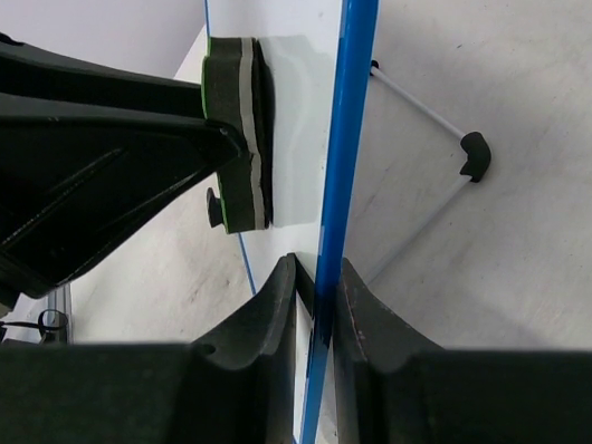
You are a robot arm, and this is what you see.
Q: How much distance separates the camera from pixel (x=572, y=354), in centimetres? Format: JSON
A: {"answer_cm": 3.3}
Q: How much distance separates the camera from pixel (x=488, y=269), in centimetres? Format: JSON
A: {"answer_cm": 18.4}
Q: How much distance separates the camera from pixel (x=311, y=441), in centimetres? Format: JSON
A: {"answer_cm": 17.0}
Q: How much distance separates the camera from pixel (x=333, y=329), in centimetres? Format: JSON
A: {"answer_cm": 12.7}
